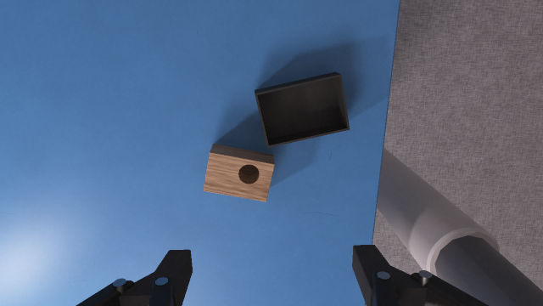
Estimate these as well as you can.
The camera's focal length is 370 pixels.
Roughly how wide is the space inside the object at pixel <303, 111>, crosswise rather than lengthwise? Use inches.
2.1
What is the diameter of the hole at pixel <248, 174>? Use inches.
0.8
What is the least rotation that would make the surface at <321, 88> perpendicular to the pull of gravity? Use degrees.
0
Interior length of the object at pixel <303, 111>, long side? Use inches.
3.3
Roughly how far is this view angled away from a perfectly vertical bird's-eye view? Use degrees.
17
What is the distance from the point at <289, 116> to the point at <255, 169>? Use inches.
2.7
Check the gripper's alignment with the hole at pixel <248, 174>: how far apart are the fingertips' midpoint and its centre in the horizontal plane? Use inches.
1.7
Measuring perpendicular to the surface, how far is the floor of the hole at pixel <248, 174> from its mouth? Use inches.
1.0
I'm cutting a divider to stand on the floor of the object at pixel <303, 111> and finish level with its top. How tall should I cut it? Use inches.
1.0
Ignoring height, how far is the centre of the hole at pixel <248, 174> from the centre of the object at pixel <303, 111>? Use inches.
3.3
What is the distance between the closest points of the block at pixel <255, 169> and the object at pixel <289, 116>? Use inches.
0.6
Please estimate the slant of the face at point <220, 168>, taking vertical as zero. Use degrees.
90
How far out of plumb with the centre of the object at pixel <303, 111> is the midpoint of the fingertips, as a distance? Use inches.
1.9
